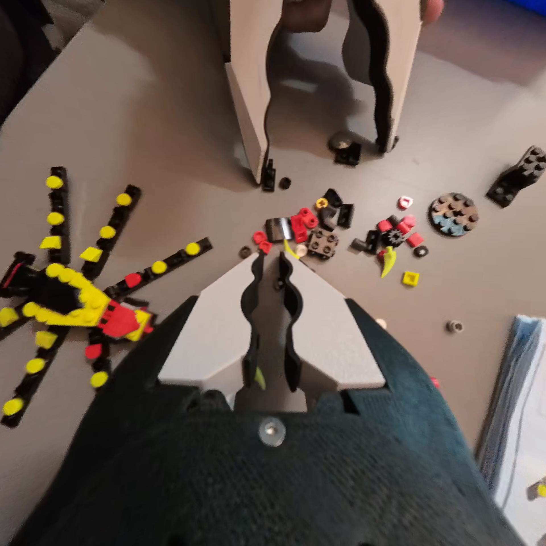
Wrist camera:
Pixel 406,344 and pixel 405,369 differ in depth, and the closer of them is pixel 405,369.
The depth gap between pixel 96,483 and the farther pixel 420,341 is 106 mm.
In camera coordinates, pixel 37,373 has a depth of 138 mm.
